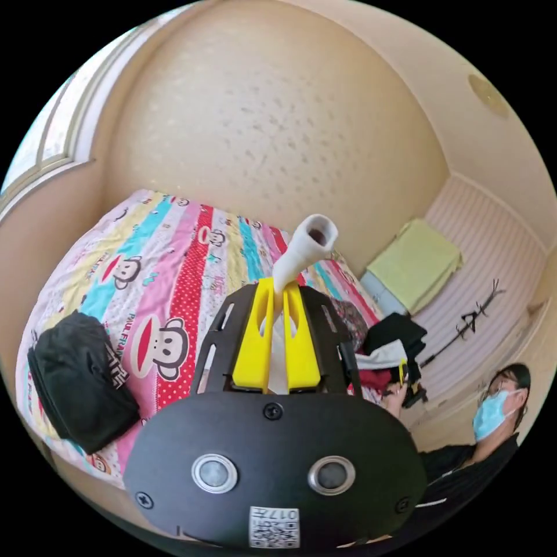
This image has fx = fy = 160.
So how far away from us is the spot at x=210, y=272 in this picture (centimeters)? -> 66.1 centimeters
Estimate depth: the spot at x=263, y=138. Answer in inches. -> 34.5 inches
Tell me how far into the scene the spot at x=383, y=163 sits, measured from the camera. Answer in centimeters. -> 112.9 centimeters
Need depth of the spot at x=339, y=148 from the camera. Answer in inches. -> 39.9 inches
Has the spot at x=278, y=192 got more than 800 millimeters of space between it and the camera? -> yes
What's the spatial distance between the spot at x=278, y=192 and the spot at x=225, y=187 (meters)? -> 0.418 meters
